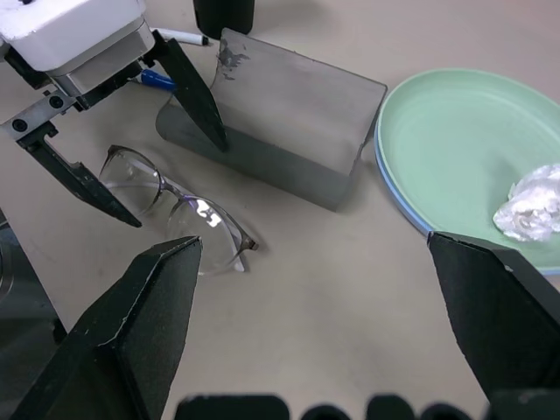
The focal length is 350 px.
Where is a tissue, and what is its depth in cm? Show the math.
Pixel: (529, 210)
Endpoints: (526, 175), (526, 241)
Size in pixels = 241 - 175 = 66 px
Real size: about 4.3 cm
Depth = focal length * real size / size in pixels = 350 * 4.3 / 66 = 22.8 cm
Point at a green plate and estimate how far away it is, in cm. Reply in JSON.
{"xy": [455, 150], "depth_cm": 27.4}
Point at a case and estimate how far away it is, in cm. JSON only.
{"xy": [290, 128], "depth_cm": 25.3}
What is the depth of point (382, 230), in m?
0.240
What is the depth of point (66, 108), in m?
0.161
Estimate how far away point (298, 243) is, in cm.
23.1
